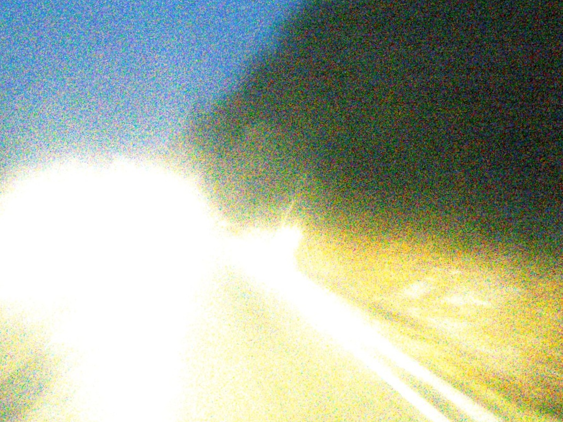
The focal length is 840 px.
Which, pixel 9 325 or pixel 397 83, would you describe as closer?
pixel 9 325

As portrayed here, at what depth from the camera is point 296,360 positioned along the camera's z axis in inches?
350

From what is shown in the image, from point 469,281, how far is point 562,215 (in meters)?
1.88

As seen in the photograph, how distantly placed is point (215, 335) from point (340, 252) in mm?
12465

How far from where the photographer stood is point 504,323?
10220 mm

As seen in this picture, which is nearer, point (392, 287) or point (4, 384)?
point (4, 384)

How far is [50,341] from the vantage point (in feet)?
32.7

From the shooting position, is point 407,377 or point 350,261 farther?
point 350,261

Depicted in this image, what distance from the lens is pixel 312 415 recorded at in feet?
21.4

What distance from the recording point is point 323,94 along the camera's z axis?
38.1 metres

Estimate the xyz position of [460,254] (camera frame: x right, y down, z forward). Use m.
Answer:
(3.16, 0.73, 15.21)

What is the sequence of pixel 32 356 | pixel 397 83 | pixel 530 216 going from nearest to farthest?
1. pixel 32 356
2. pixel 530 216
3. pixel 397 83

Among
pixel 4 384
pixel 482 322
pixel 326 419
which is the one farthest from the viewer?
pixel 482 322

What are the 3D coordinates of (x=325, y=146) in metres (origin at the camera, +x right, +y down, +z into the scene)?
(2.23, -3.08, 42.82)

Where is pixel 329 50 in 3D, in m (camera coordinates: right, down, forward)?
(1.98, -6.38, 35.40)

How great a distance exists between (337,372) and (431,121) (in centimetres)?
2093

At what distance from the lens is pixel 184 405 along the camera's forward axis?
671 cm

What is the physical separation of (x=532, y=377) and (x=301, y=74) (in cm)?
3020

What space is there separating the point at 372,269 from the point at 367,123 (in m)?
15.1

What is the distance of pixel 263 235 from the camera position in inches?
1041

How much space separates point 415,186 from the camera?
27.0 meters

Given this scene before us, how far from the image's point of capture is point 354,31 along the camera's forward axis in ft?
87.9

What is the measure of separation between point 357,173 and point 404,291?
21126 millimetres
